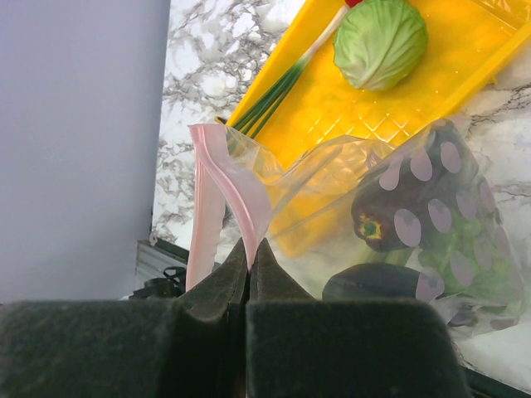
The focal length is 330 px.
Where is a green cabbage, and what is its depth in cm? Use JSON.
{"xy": [380, 41], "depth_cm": 33.9}
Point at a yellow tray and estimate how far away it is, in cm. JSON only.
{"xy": [476, 35], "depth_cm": 35.0}
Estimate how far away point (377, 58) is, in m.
0.348
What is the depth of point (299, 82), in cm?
51.0
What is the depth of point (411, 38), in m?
0.336
